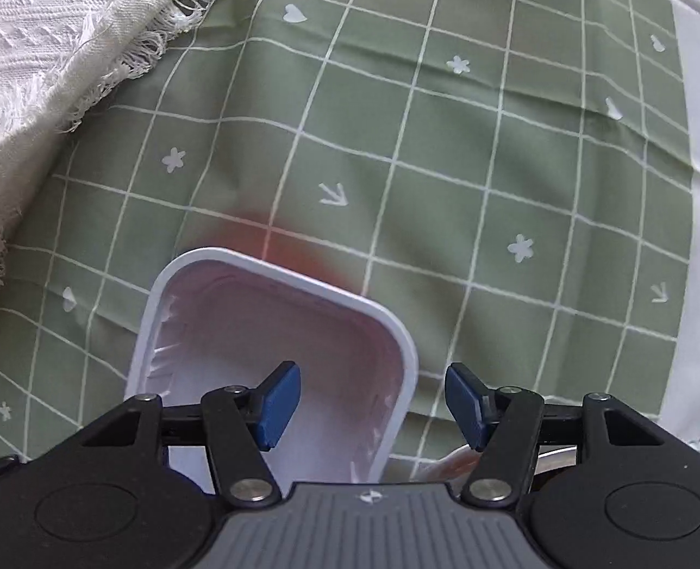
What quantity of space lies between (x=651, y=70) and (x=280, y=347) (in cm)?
31.0

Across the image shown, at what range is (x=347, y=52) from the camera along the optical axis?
205mm

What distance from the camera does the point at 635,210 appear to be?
19.4 cm

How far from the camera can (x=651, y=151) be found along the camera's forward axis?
0.643ft

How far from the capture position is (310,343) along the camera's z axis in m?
0.20

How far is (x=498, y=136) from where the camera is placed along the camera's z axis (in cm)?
20.2

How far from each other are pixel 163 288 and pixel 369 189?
4.31 inches

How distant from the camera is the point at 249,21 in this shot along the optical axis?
195mm

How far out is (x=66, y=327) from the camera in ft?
0.68

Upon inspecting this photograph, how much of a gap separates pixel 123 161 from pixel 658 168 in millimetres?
333

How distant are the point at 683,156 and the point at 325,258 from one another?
0.816ft

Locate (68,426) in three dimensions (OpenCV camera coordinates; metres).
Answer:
(-0.183, 0.092, 0.204)

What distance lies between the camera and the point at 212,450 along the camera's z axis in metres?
0.07

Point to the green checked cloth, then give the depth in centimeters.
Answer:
(421, 126), 20.3 centimeters

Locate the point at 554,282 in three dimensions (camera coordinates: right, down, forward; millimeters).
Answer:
(108, 0, 196)
